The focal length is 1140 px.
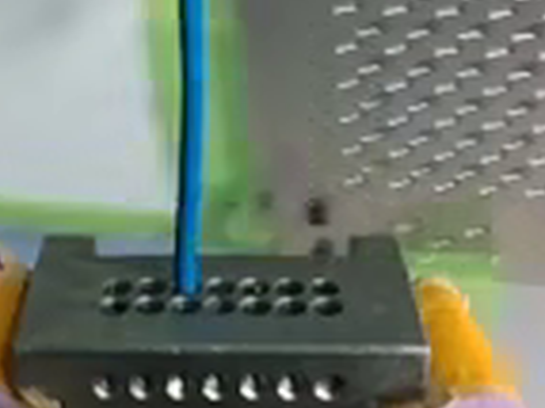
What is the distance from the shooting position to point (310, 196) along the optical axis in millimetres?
542

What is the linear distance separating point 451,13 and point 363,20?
3.4cm

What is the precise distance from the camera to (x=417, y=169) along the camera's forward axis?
516 millimetres

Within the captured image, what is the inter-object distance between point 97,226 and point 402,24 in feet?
0.721

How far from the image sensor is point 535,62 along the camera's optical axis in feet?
1.505

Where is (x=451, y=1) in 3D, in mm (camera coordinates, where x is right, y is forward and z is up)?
(69, 444, 78)

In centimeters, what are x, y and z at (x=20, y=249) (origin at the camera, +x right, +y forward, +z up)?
(-14.0, 63.2, -2.6)

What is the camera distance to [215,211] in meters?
0.564

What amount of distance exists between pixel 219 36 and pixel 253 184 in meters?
0.091

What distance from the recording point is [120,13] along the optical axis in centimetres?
48.0

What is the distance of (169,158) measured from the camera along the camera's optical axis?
0.544m

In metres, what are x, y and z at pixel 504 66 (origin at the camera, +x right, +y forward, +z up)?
(0.093, 0.462, 0.055)

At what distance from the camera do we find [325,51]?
47.4 centimetres

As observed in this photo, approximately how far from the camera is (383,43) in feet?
1.524

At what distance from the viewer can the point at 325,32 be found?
46.5 cm
